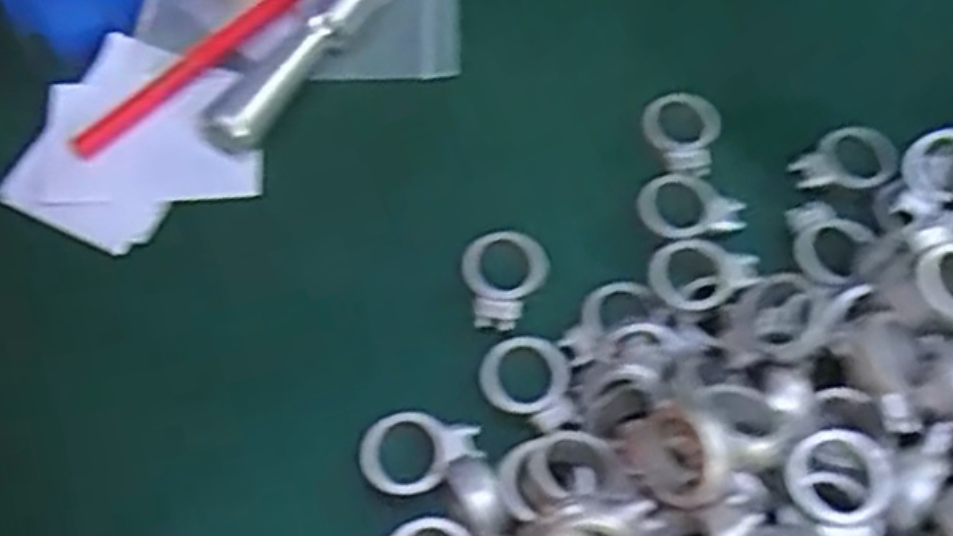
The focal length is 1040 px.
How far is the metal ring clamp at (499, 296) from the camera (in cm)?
34.7
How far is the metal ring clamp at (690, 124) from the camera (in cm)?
37.8
